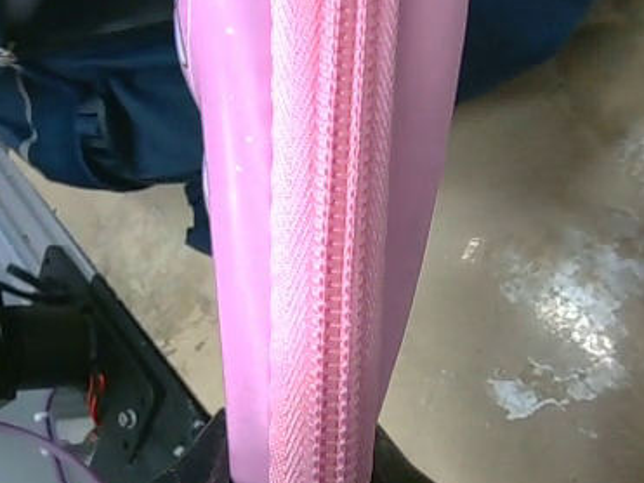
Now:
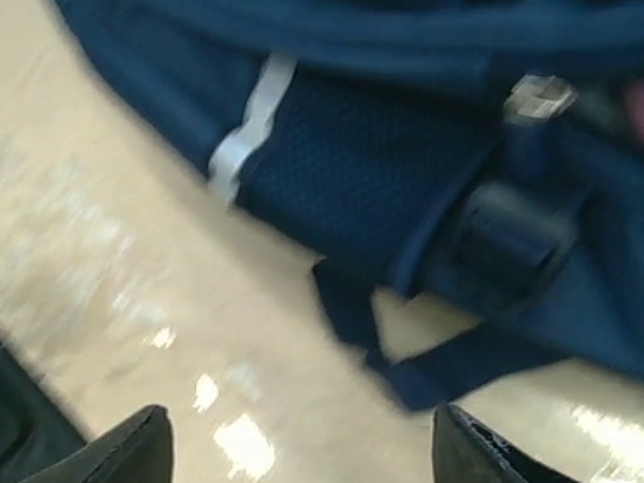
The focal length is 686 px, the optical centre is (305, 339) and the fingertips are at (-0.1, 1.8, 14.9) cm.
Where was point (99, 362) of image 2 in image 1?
[189, 341]
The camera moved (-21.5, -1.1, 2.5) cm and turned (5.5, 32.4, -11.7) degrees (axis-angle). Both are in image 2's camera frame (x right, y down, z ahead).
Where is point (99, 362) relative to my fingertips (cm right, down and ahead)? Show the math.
In image 1: (189, 341)
Lens distortion: small
With the camera's turn undone = (189, 341) rotated by (-5.5, -32.4, 11.7) degrees = (-316, 339)
Parallax in x = -316 − 99 = -415 px
Pixels from centre = -316 − 305 = -621 px
Depth = (focal length × move right − pixels from centre × move ahead) ÷ parallax = (686 × (-21.5) − (-621) × 2.5) ÷ (-415) = (-14749 − (-1552.5)) ÷ (-415) = -13196.5 ÷ (-415) = 31.8 cm
Right of the camera = (x − centre x) × depth ÷ focal length = (99 − 305) × 31.8 ÷ 686 = -9.5 cm
Down from the camera = (y − centre y) × depth ÷ focal length = (362 − 339) × 31.8 ÷ 686 = 1.1 cm
Offset = (right, down, depth) − fingertips = (-9.5, 1.1, 31.8) − (-0.1, 1.8, 14.9) = (-9.4, -0.7, 16.9) cm
Would closing now pinch that exact spot? no
